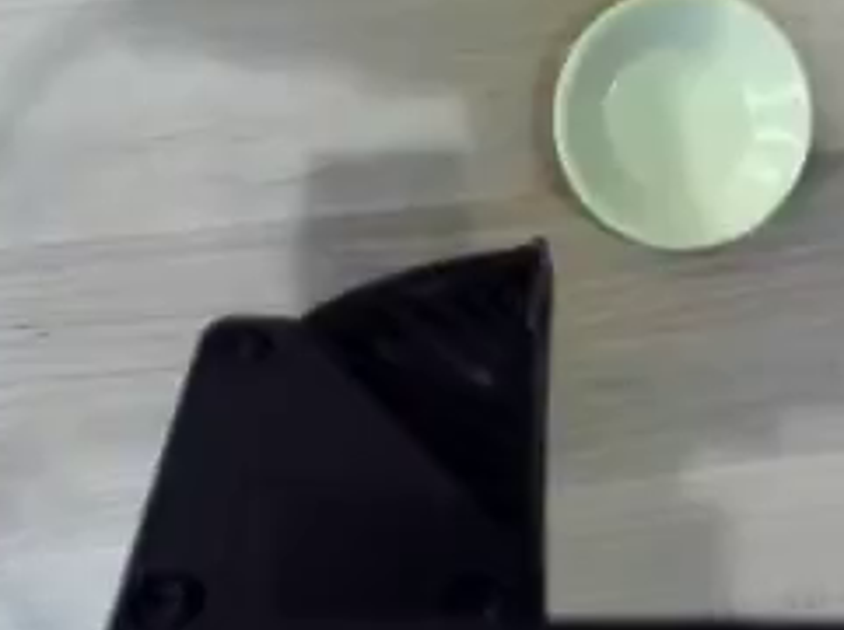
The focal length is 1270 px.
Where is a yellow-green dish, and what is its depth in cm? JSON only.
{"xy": [681, 117], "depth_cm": 39.3}
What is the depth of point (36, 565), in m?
0.380
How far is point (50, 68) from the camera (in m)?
0.374
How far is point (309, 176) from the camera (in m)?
0.385
